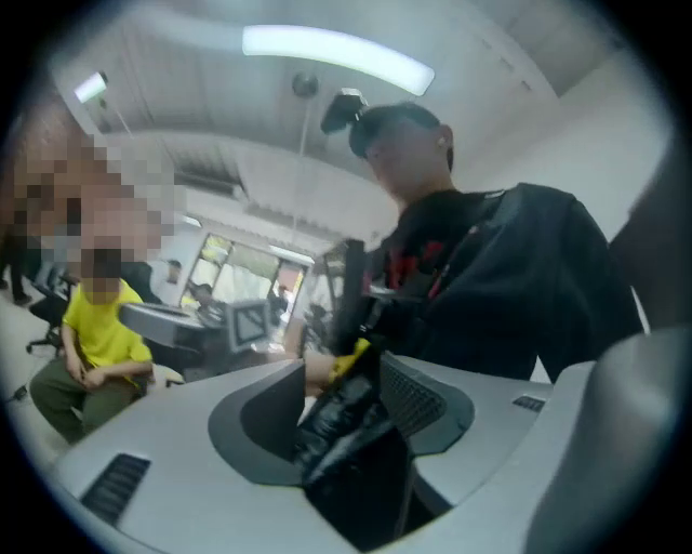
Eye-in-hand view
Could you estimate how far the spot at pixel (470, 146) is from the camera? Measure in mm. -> 1095 mm
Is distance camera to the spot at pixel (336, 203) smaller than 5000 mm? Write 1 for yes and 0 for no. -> 1
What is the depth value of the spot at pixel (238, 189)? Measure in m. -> 2.150 m
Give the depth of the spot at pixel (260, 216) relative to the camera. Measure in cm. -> 294.0 cm
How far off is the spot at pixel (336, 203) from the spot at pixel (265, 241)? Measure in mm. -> 2984 mm
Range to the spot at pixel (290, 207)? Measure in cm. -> 272.3 cm
